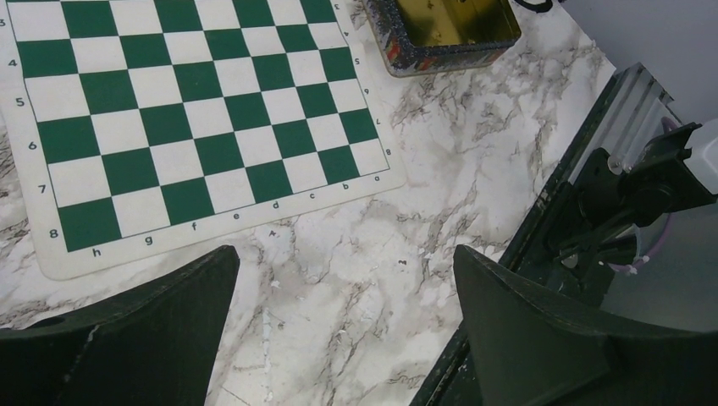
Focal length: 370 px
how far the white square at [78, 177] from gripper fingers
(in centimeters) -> approximately 27.3 centimeters
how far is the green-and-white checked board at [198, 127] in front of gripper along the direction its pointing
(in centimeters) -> approximately 19.6 centimeters
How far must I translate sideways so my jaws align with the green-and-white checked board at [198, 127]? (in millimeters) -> 144 millimeters left
